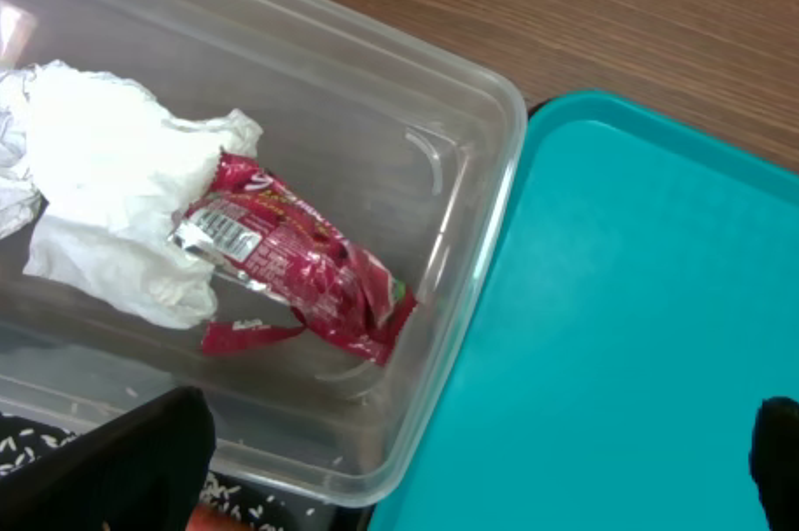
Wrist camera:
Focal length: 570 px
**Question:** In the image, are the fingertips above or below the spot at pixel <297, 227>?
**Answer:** below

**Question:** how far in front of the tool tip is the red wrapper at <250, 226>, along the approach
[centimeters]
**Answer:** approx. 15.2 centimeters

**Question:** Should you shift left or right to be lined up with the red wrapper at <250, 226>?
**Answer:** left

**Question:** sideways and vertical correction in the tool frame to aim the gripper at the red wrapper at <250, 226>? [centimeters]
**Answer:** 10.3 centimeters to the left and 4.1 centimeters down

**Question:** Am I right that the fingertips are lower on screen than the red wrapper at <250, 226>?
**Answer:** yes

